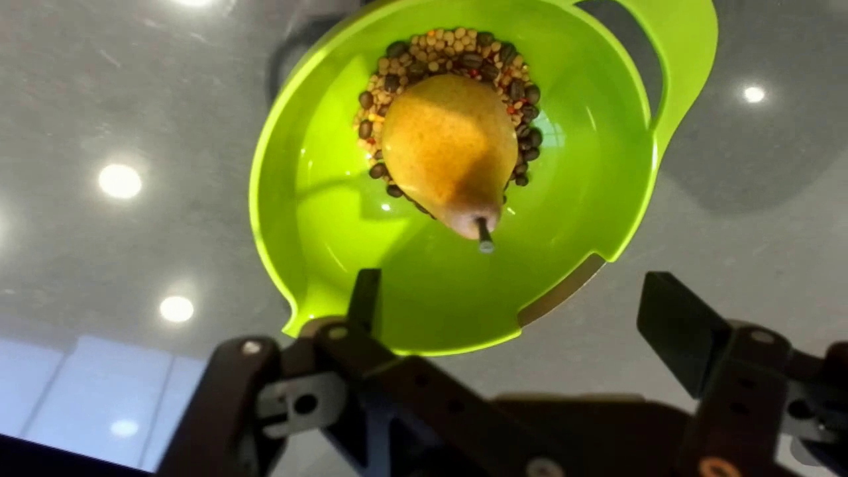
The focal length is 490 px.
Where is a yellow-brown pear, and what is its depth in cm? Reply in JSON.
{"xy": [448, 131], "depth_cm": 21.8}
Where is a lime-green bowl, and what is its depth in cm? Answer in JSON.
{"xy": [334, 229], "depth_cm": 28.4}
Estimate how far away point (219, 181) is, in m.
0.286
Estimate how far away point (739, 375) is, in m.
0.095
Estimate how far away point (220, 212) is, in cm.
29.7
